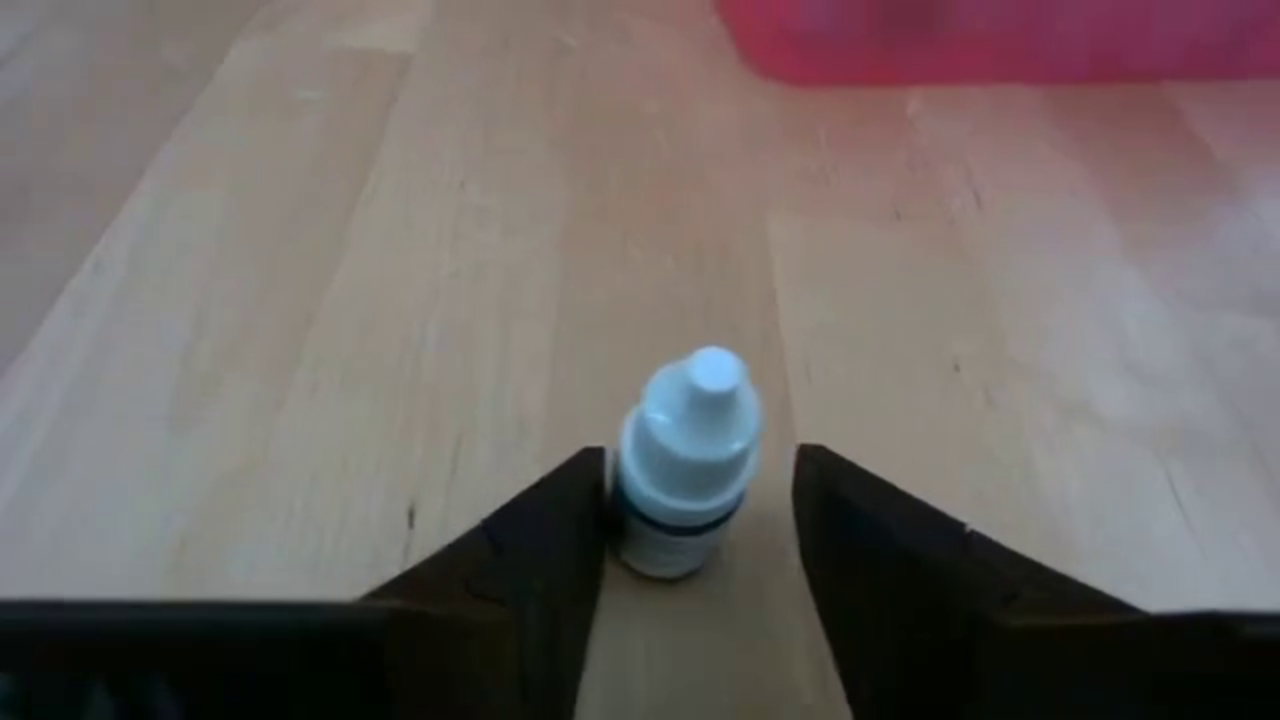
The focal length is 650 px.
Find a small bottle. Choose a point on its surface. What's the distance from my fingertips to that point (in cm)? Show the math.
Where the fingertips would meet: at (705, 479), depth ≈ 11.0 cm
Small bottle: at (687, 467), depth ≈ 7.5 cm
Ahead = object depth - fingertip depth = 7.5 - 11.0 = -3.5 cm
Right of the fingertips ≈ -0.5 cm
Down from the fingertips ≈ -0.7 cm
Straight-line distance = √(ahead² + right² + down²) = √((-3.5)² + (-0.5)² + (-0.7)²) = 3.6 cm
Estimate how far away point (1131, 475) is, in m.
0.126
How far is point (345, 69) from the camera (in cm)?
17.3
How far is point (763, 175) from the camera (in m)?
0.166
